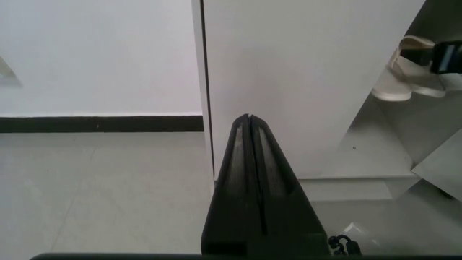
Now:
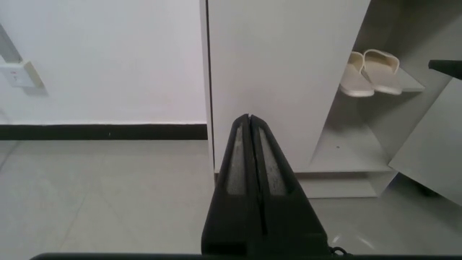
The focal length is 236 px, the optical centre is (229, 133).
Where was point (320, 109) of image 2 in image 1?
[342, 117]
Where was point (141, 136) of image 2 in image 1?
[132, 129]
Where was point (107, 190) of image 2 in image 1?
[96, 192]
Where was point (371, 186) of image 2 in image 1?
[388, 190]
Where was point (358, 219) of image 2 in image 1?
[371, 226]
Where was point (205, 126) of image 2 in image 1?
[201, 118]
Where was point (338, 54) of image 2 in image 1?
[376, 53]
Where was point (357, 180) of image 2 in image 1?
[372, 182]
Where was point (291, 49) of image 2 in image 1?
[315, 46]
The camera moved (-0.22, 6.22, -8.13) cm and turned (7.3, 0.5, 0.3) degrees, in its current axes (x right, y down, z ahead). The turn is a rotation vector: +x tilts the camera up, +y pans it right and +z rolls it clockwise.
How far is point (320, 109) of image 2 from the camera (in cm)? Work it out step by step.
Same point in image 1: (342, 117)
Lens distortion: small
With the camera's turn undone = (342, 117) rotated by (-7.3, -0.5, -0.3) degrees = (339, 147)
Shift in y = 147 − 109 = 38 px
Pixels from centre = 147 − 133 = 14 px
Depth = (focal length × move down − pixels from centre × move ahead) ÷ shift = (236 × 6.22 − 14 × (-8.13)) ÷ 38 = (1467.92 − (-113.82)) ÷ 38 = 1581.74 ÷ 38 = 41.6 cm
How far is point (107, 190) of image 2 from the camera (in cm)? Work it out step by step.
Same point in image 1: (96, 192)
Lens distortion: small
With the camera's turn undone = (96, 192) rotated by (-7.3, -0.5, -0.3) degrees = (88, 226)
Shift in y = 226 − 190 = 36 px
Pixels from centre = 226 − 133 = 93 px
Depth = (focal length × move down − pixels from centre × move ahead) ÷ shift = (236 × 6.22 − 93 × (-8.13)) ÷ 36 = (1467.92 − (-756.09)) ÷ 36 = 2224.01 ÷ 36 = 61.8 cm
